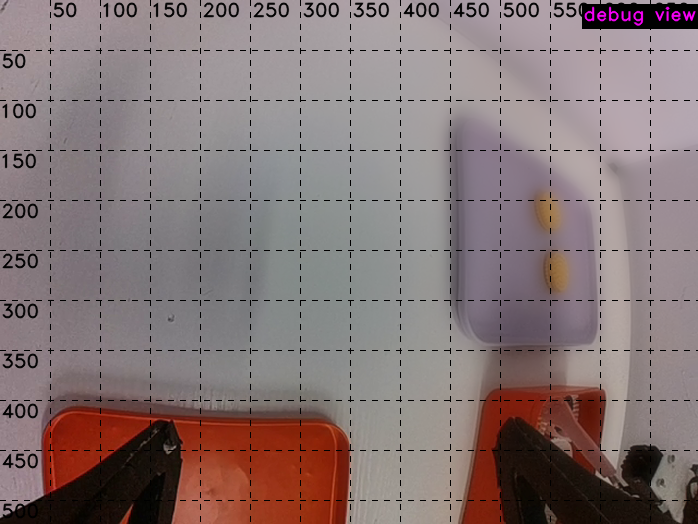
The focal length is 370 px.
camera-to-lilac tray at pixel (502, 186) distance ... 362 mm
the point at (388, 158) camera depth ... 289 mm
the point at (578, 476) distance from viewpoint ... 58 mm
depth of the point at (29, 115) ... 160 mm
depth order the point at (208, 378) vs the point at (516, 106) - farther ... the point at (516, 106)
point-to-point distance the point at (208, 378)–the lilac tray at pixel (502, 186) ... 330 mm
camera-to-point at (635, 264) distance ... 580 mm
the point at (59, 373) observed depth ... 154 mm
